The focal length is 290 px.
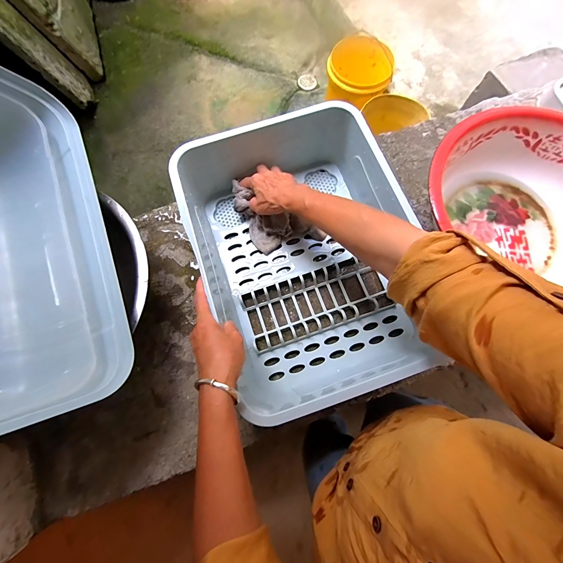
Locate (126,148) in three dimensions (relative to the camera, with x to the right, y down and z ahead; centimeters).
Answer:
(-86.6, -74.6, 160.6)

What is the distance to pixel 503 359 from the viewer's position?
0.209m

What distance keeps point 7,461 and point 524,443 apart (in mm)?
605

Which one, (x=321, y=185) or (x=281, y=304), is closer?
(x=281, y=304)

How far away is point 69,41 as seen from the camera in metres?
1.475

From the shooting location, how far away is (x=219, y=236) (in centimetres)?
53.8

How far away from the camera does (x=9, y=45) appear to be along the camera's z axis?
1190 mm

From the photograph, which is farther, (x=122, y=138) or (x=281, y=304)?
(x=122, y=138)

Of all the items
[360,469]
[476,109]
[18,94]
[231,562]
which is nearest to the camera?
[231,562]

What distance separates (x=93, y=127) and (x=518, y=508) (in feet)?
7.420

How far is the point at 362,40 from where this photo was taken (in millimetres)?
1379

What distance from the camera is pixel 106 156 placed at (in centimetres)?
164.8

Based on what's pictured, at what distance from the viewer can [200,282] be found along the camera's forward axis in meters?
0.398

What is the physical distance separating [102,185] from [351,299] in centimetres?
156.0

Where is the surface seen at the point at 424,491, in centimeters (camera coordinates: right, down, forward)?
(11.5, 17.0, 23.2)

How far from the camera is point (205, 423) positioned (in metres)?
0.296

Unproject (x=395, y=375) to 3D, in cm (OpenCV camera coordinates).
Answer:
(14.5, 12.0, 36.6)

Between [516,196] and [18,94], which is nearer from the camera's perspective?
[18,94]

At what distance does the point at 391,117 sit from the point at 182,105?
118.8cm

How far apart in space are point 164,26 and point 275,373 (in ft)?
7.749

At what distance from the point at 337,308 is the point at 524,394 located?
310mm

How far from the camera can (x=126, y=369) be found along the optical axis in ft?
1.143

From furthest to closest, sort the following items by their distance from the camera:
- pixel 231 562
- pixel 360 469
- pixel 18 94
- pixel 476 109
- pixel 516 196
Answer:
pixel 476 109
pixel 516 196
pixel 18 94
pixel 360 469
pixel 231 562
